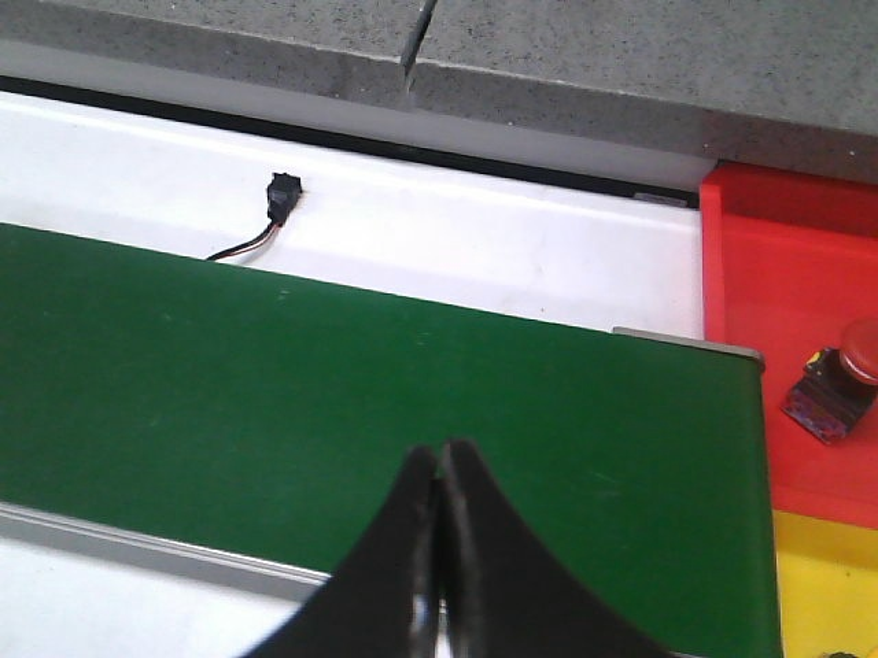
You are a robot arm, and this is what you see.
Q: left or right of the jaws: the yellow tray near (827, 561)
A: right
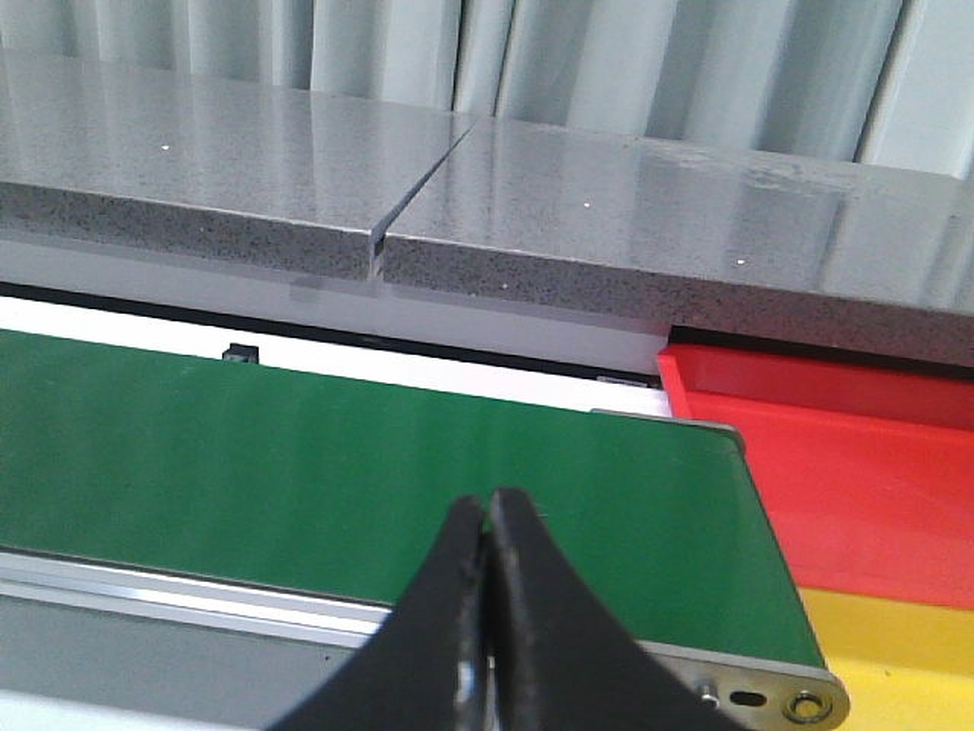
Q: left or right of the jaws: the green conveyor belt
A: left
